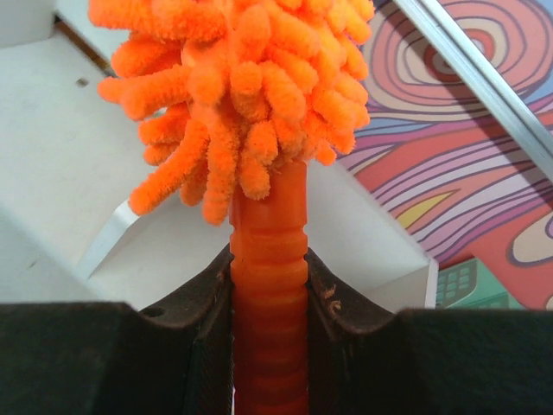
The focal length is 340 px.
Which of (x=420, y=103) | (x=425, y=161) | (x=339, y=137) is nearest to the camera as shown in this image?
(x=339, y=137)

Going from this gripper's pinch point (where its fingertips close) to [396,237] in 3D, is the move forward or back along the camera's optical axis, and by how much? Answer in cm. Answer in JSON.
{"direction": "forward", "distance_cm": 11.9}

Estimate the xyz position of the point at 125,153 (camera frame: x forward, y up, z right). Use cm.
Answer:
(29.2, 4.9, -12.8)

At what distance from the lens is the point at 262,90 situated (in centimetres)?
8.7

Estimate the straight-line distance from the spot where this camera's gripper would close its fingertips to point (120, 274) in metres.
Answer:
0.144

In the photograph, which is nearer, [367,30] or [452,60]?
[367,30]

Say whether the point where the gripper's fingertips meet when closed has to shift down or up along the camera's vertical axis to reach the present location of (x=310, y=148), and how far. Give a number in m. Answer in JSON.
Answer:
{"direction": "up", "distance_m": 0.037}

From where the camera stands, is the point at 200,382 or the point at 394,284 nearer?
the point at 200,382

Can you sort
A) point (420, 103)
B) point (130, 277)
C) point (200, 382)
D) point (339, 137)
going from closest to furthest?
point (200, 382) < point (339, 137) < point (130, 277) < point (420, 103)

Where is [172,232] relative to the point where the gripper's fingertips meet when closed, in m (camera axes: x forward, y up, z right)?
(0.131, 0.000, -0.083)

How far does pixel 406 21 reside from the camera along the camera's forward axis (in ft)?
1.432

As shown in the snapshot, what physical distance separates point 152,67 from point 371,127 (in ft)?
1.580

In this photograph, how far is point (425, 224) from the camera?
58.0cm

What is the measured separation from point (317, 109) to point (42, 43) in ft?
1.028

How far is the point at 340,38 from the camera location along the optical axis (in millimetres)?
105

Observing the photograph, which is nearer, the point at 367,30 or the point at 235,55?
the point at 235,55

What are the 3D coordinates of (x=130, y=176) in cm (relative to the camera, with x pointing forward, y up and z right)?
(28.2, 2.8, -12.1)

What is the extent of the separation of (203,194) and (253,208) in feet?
0.054

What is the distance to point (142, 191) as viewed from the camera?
0.087m

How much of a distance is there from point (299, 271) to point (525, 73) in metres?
0.464

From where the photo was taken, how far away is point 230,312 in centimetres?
9.9

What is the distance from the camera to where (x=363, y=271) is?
0.994ft

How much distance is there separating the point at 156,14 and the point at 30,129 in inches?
9.23

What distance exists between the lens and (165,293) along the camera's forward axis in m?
0.253

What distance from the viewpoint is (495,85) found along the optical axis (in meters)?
0.392

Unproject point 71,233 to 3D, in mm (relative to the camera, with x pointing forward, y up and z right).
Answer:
(234, -16, -141)

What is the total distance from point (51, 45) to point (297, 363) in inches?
13.44
